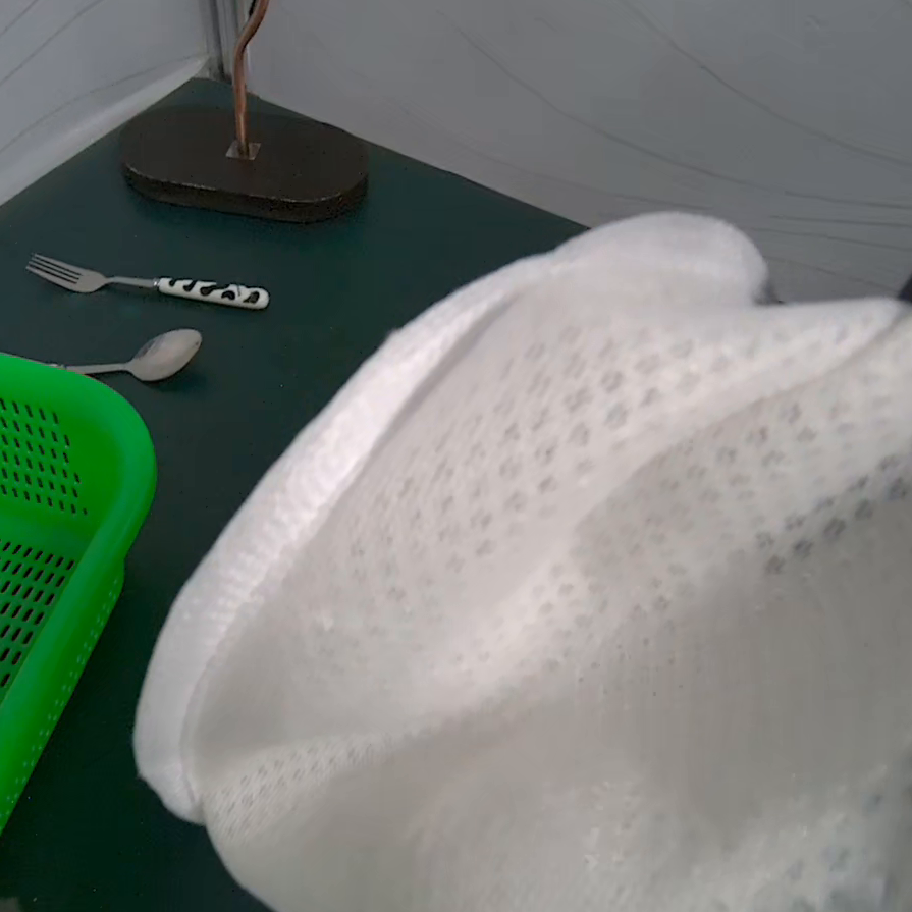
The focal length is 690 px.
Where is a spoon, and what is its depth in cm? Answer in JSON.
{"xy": [165, 355], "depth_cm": 46.4}
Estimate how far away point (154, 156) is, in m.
0.587
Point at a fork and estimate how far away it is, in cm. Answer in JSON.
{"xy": [76, 278], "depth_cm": 51.8}
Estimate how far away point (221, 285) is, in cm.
51.8
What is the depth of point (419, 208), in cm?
59.0
